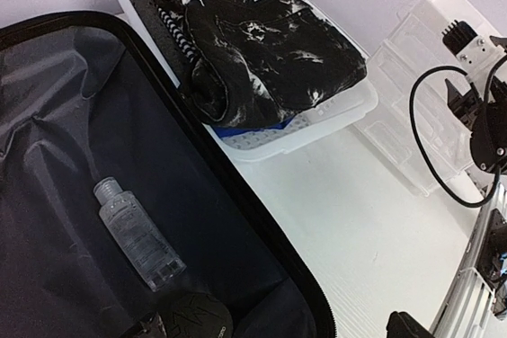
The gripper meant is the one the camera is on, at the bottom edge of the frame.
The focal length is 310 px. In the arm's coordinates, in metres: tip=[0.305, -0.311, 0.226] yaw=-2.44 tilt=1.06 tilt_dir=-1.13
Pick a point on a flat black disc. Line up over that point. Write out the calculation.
Flat black disc: pixel (200, 322)
Spot straight below the gripper: (188, 336)
Offset right in the image ≈ 0.010 m
Offset up in the image ≈ 0.015 m
Image right, in the arm's axes = (cos(yaw), sin(yaw)) = (cos(-2.44), sin(-2.44)) = (-0.764, -0.645)
Image up, in the arm's axes = (-sin(yaw), cos(yaw)) = (0.645, -0.764)
Move = offset right × image right + offset up × image up = 0.010 × (-0.764, -0.645) + 0.015 × (0.645, -0.764) = (0.002, -0.018) m
Target = tip + move = (0.305, -0.311) + (0.002, -0.018) = (0.307, -0.329) m
Length of the move = √(0.002² + (-0.018)²) = 0.018 m
Lined up before moving (within 0.02 m)? 0.018 < 0.02, so yes
